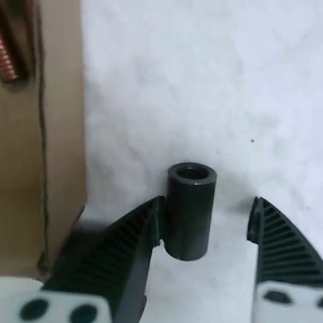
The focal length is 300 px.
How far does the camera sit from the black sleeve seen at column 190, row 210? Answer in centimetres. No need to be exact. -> 11 cm
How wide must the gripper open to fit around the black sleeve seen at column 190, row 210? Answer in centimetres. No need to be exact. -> 2 cm
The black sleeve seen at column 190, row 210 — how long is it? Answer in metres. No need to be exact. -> 0.04 m
